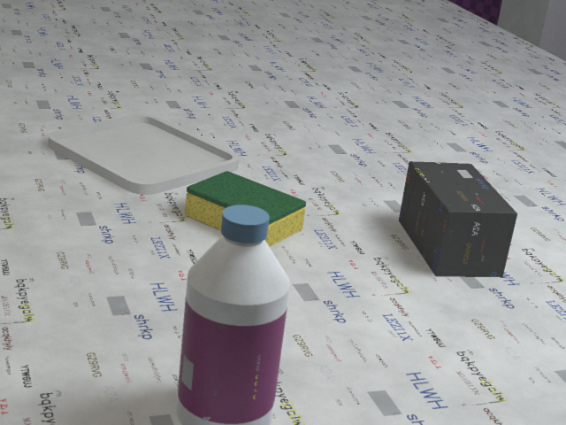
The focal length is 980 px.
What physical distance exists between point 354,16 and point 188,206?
3.280 feet

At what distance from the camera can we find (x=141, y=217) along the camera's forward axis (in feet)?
3.155

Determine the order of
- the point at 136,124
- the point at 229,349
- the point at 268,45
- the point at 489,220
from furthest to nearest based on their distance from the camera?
the point at 268,45, the point at 136,124, the point at 489,220, the point at 229,349

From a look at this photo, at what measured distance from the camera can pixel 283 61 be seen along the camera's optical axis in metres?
1.527

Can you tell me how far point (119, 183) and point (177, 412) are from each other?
1.288ft

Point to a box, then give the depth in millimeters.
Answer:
(456, 220), 895 millimeters

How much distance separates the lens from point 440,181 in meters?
0.955

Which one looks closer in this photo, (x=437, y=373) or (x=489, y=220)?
(x=437, y=373)

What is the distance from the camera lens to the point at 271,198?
37.77 inches

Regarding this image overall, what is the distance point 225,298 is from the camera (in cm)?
61.7

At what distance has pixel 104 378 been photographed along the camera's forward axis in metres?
0.710

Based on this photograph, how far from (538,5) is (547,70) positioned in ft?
4.398

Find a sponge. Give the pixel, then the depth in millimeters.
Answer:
(244, 192), 965 millimeters

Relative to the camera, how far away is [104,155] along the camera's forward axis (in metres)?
1.087

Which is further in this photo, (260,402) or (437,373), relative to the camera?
(437,373)

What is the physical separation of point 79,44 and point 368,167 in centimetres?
56.0

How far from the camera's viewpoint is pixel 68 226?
92.6cm

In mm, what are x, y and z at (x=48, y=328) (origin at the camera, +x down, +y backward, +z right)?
(90, -761, -182)

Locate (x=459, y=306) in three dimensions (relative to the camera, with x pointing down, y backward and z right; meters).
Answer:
(0.083, -0.870, 0.156)
